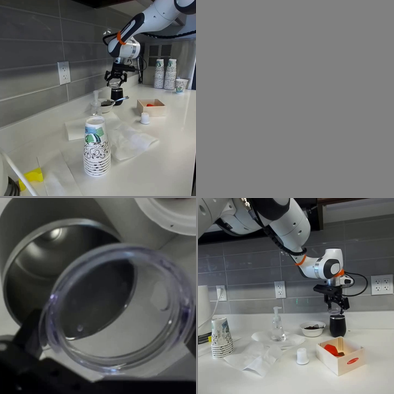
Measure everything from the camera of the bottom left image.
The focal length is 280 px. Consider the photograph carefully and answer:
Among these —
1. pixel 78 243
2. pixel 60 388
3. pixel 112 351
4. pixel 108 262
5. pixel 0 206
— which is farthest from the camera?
pixel 112 351

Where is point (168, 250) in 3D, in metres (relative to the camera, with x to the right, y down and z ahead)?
(0.073, -0.049, 0.306)

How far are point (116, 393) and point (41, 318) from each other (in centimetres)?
6.5

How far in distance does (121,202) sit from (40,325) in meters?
0.167

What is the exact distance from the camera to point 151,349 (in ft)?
0.589

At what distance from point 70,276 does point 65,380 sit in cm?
7.3

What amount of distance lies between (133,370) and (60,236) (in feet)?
0.454

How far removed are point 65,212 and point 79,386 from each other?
10.8 cm

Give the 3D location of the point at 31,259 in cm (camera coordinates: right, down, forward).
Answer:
(-6.2, -3.4, 25.3)

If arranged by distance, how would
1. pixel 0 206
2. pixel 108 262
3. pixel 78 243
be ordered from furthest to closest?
pixel 78 243, pixel 0 206, pixel 108 262

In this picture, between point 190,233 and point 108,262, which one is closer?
point 108,262

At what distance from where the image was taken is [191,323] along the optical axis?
15.3cm

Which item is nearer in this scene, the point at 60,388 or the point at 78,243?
the point at 60,388

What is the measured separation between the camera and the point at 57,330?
161mm

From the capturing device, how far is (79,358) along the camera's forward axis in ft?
0.559

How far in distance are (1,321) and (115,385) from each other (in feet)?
0.764

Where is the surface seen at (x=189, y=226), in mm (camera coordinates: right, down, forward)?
(73, -57, 237)

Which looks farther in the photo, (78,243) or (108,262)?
(78,243)

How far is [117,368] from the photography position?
6.93 inches

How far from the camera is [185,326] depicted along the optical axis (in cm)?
15.8

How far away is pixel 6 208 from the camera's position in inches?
8.83

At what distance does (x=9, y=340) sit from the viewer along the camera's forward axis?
4.62 inches

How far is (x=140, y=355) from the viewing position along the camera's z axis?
0.180m
